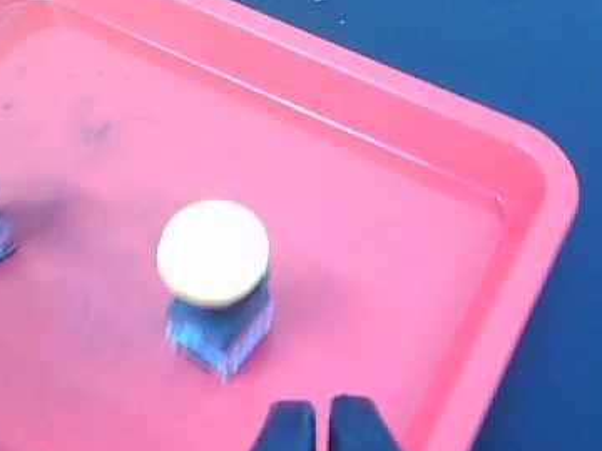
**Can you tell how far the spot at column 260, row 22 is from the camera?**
Roughly 41.9 cm

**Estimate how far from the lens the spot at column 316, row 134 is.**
Roughly 41.9 cm

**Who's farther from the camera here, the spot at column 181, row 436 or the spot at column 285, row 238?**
The spot at column 285, row 238

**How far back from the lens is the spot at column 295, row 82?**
Roughly 41.9 cm

